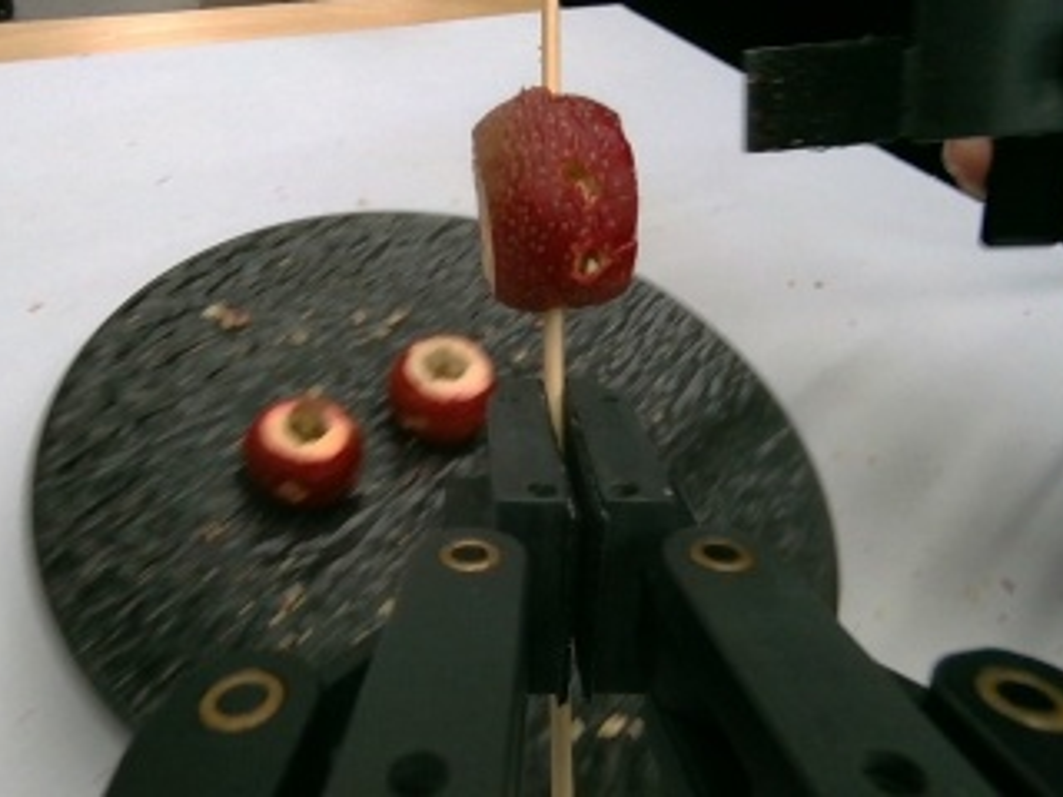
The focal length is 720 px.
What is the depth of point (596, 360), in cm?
24.3
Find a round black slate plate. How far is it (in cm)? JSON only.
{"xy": [191, 572], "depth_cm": 16.1}
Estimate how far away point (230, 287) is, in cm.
22.4
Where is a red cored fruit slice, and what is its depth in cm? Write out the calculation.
Pixel: (553, 157)
Opposite edges: (547, 89), (569, 308)
Size in pixels = √((569 − 547)² + (308 − 89)²) = 220 px
Physical size ≈ 2.7 cm
Depth = focal length × physical size ÷ size in pixels = 720 × 2.7 ÷ 220 = 8.8 cm
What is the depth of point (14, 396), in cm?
20.3
